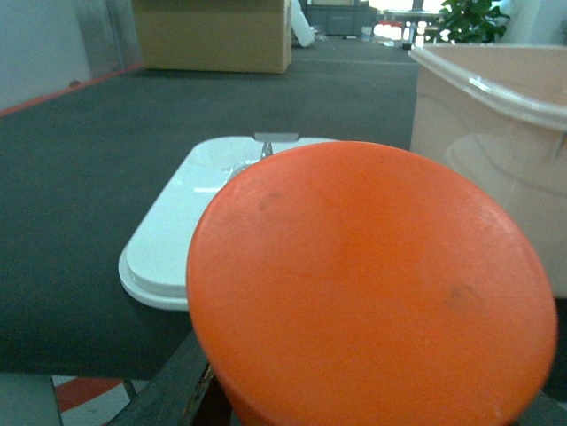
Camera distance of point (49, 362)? Around 10.0 inches
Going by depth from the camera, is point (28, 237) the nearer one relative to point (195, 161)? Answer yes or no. Yes
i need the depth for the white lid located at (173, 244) Around 12.4 inches
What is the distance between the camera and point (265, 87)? Around 37.4 inches
